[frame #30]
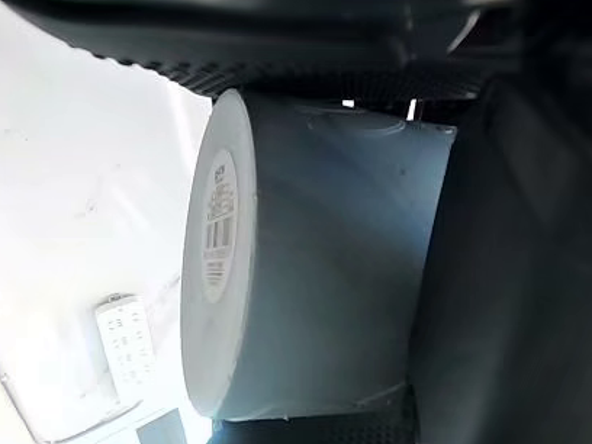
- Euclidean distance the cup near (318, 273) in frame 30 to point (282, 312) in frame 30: 0.8 centimeters
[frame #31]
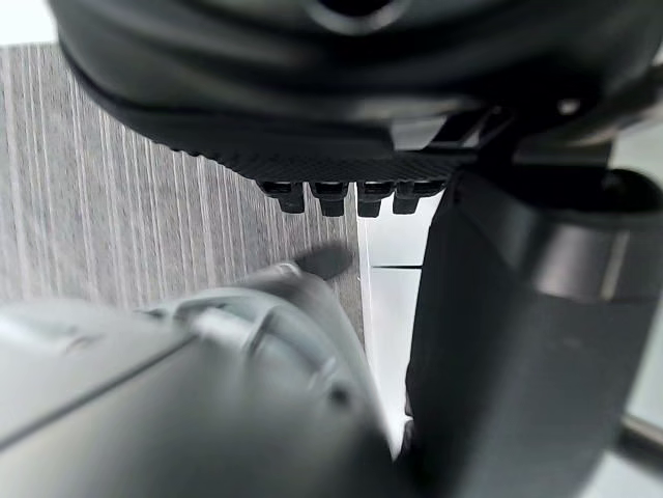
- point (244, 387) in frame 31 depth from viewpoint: 8.1 centimeters
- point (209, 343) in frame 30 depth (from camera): 7.3 centimeters
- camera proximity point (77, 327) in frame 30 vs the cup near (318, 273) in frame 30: the cup near (318, 273) in frame 30
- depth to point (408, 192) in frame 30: 7.2 centimeters
